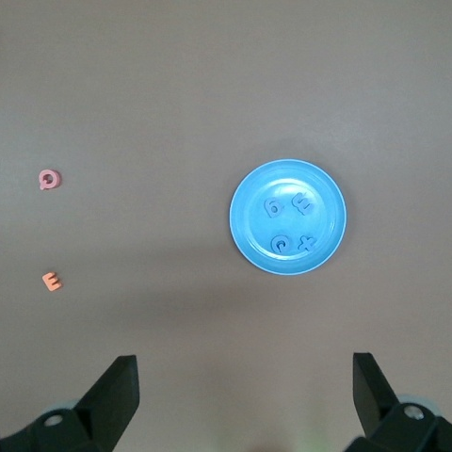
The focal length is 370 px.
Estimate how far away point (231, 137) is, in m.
0.626
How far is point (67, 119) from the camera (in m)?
0.626
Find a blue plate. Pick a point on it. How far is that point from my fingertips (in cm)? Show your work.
Where the fingertips would meet: at (245, 360), depth ≈ 16.4 cm
Blue plate: at (250, 245), depth ≈ 63.6 cm
Forward = object depth - fingertip depth = 63.6 - 16.4 = 47.2 cm
Right of the fingertips ≈ -2.3 cm
Down from the fingertips ≈ -2.9 cm
Distance = √(forward² + right² + down²) = √(47.2² + (-2.3)² + (-2.9)²) = 47.3 cm
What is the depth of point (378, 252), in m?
0.645
